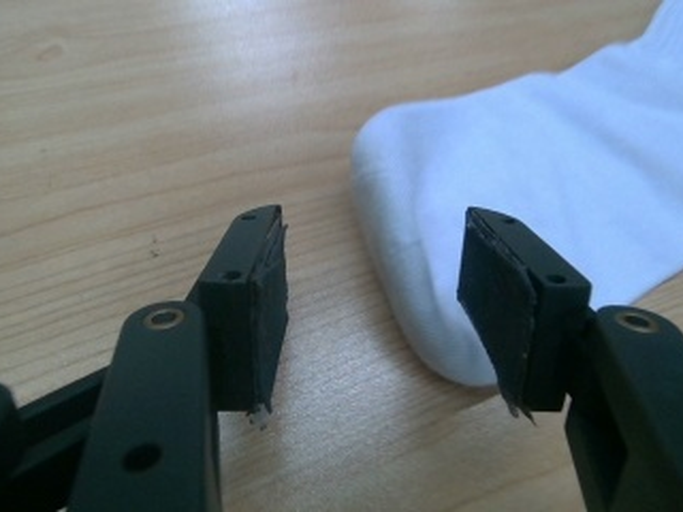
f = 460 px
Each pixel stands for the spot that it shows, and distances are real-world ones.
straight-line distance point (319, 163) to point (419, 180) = 3.4 cm
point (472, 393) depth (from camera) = 11.1 cm
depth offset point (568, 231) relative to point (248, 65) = -2.6 cm
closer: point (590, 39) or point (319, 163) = point (319, 163)
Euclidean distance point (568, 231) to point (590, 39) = 10.3 cm
